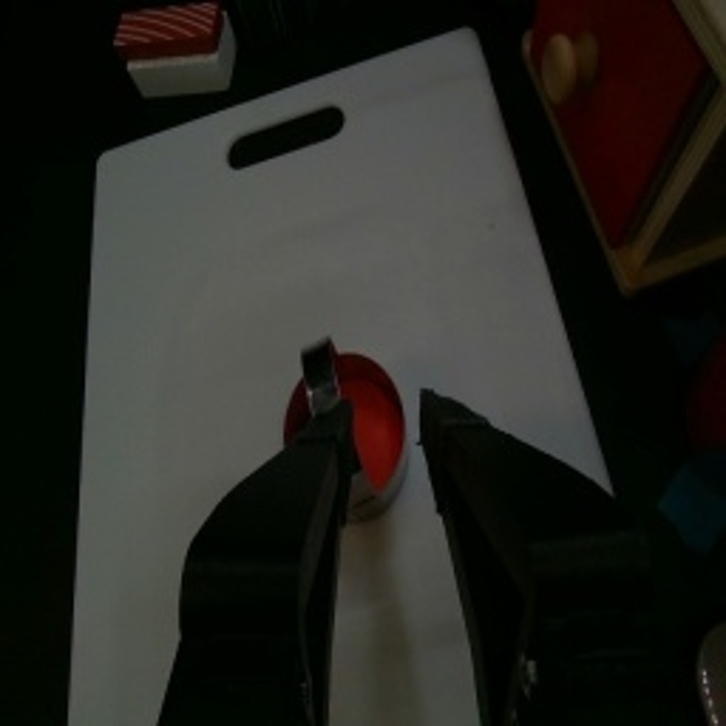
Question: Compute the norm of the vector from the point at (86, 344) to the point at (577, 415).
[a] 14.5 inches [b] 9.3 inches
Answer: b

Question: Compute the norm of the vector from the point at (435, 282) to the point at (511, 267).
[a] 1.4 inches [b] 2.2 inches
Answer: a

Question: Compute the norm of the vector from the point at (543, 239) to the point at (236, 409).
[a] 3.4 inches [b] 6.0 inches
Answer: b

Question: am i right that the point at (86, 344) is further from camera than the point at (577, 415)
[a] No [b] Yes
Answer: b

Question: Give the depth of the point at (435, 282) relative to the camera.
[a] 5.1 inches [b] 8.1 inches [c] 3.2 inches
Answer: b

